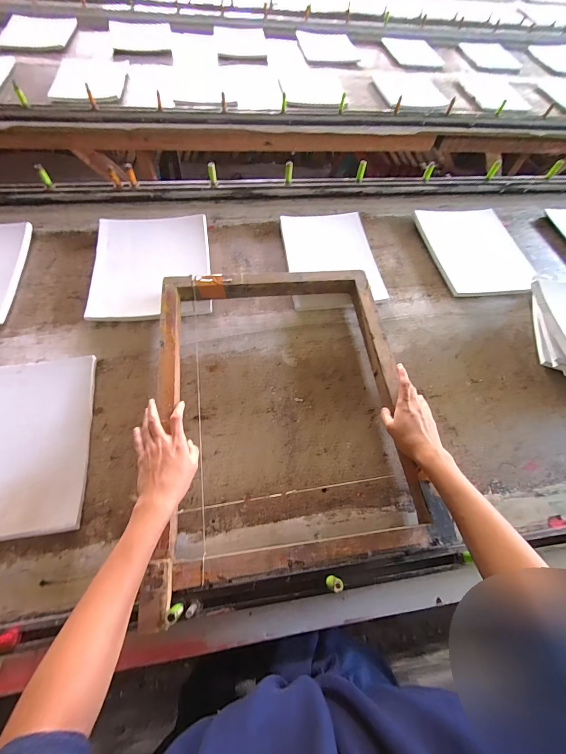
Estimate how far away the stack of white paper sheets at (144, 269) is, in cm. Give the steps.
Endpoints: (92, 271), (211, 271)
Actual size ≈ 24.9 cm
Size in pixels = 211 - 92 = 119 px
Focal length ≈ 310 px
Distance from the camera = focal length · actual size / size in pixels = 310 · 24.9 / 119 = 64.9 cm
